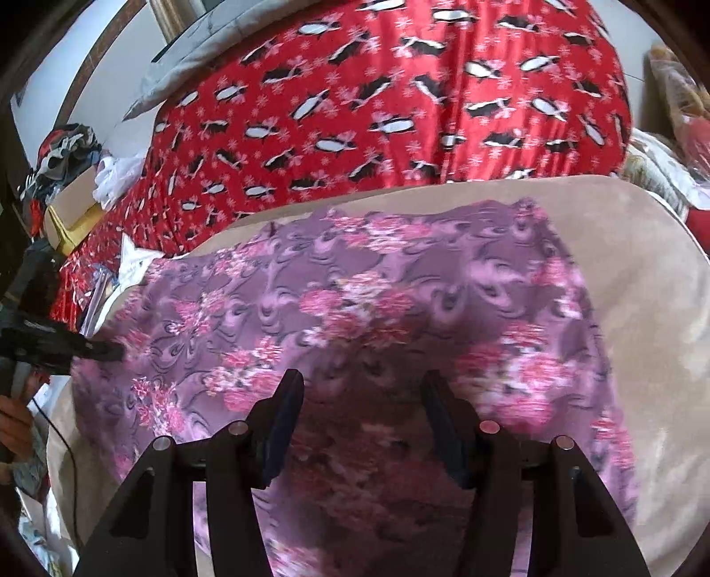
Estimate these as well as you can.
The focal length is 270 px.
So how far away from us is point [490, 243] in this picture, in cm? 17.0cm
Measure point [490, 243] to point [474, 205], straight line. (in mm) 46mm
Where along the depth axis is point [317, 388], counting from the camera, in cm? 14.8cm
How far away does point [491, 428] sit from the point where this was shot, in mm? 72mm
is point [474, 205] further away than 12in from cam no
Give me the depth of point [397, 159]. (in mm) 313mm
